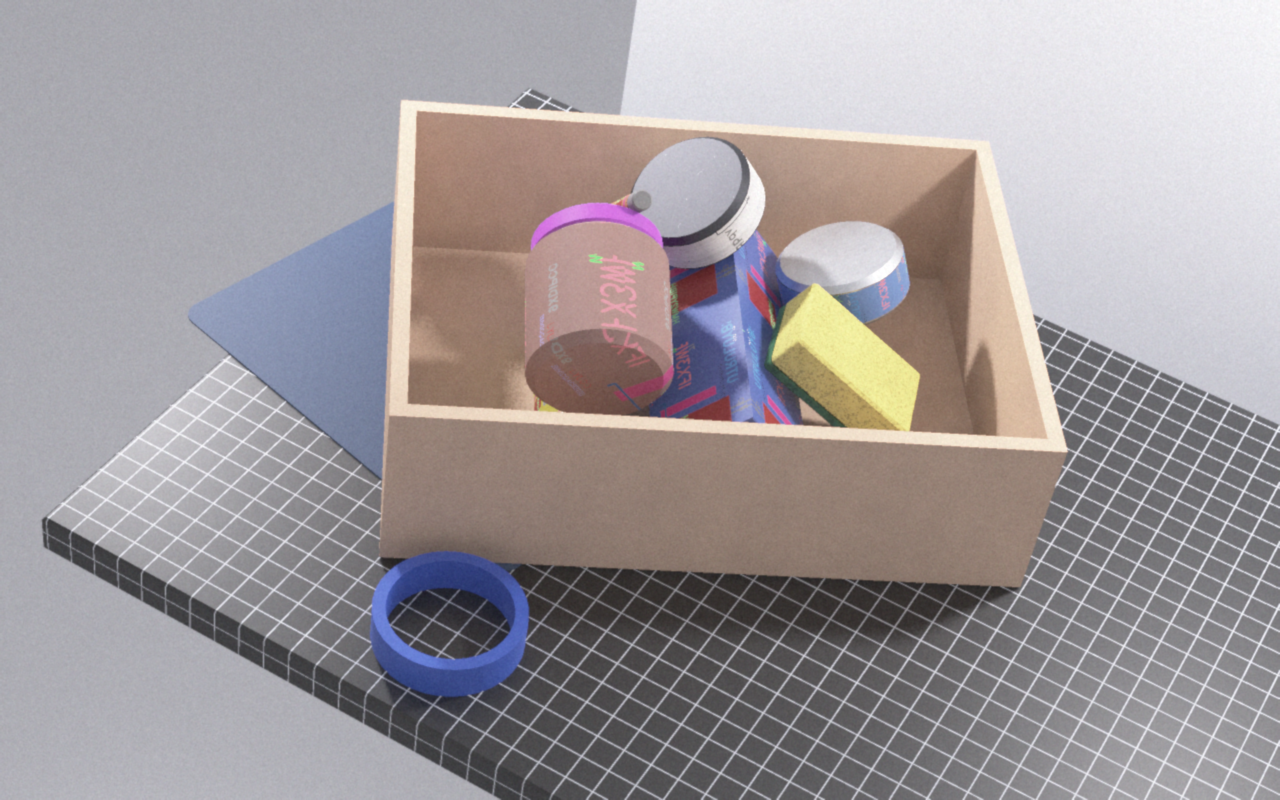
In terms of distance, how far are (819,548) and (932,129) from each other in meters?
0.54

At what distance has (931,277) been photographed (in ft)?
5.55

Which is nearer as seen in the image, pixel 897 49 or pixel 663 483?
pixel 663 483

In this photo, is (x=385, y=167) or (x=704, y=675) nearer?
(x=704, y=675)

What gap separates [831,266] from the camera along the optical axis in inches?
60.78

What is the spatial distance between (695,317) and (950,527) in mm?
210

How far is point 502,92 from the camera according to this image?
3.09 meters

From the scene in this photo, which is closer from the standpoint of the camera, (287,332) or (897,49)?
(287,332)

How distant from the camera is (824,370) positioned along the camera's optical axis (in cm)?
146.9

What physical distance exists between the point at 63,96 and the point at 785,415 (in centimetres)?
174.6

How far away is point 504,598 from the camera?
1.41 meters

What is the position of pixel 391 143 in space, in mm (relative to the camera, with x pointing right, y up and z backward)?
(-313, 323, -2985)

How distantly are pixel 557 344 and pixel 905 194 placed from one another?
346 mm

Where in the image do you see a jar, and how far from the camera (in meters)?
[598,311], 1.404 meters

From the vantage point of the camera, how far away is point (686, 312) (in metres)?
1.51

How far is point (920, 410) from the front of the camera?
158.9 centimetres

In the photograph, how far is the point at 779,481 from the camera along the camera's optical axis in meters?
1.41

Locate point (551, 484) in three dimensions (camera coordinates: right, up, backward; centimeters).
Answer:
(-5.2, -5.0, -140.2)
